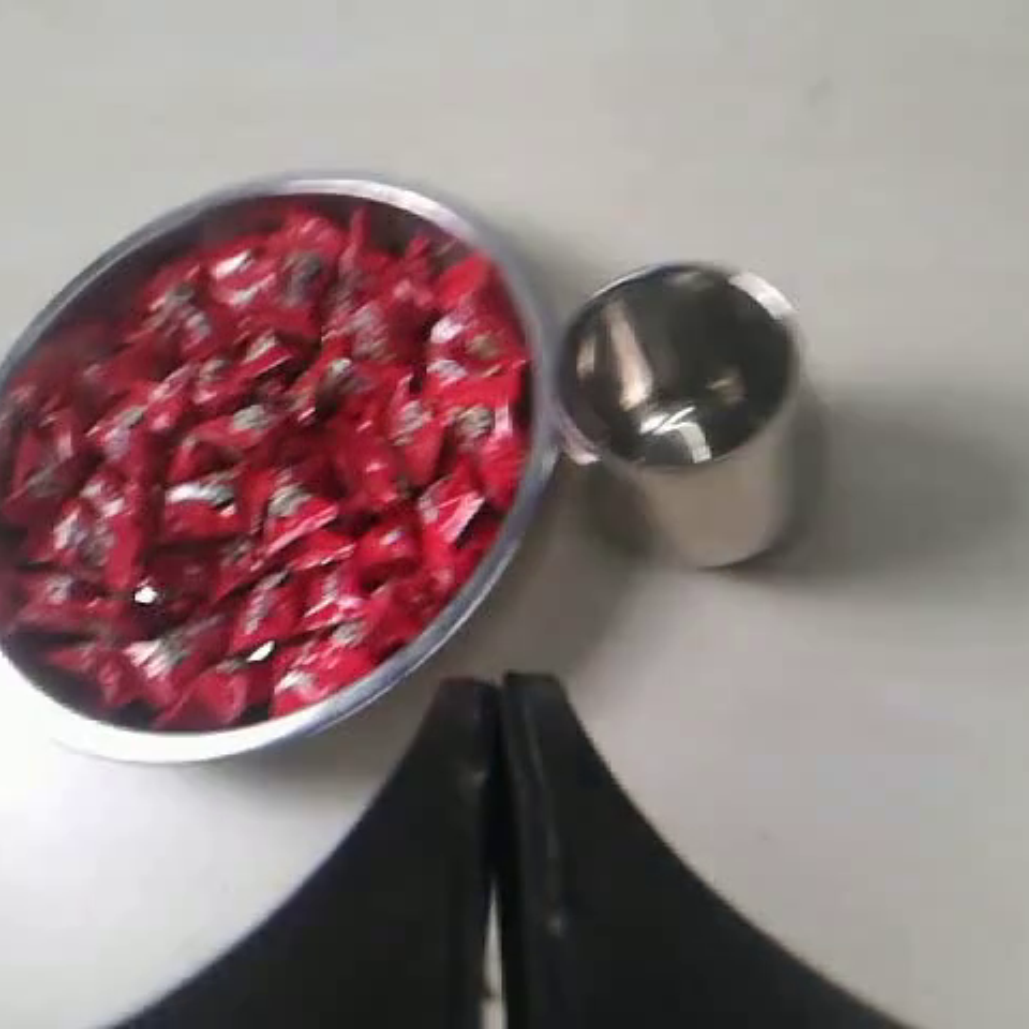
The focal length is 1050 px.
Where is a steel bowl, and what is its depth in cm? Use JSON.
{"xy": [406, 209], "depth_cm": 39.5}
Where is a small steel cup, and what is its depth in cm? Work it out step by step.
Pixel: (682, 395)
Opposite edges: (684, 264), (684, 562)
Span in pixels = 562 - 264 = 298 px
Real span ≈ 9.1 cm
Distance = focal length × real span / span in pixels = 1050 × 9.1 / 298 = 32.1 cm
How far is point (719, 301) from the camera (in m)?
0.294
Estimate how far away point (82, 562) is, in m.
0.384
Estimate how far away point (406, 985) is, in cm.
6.3
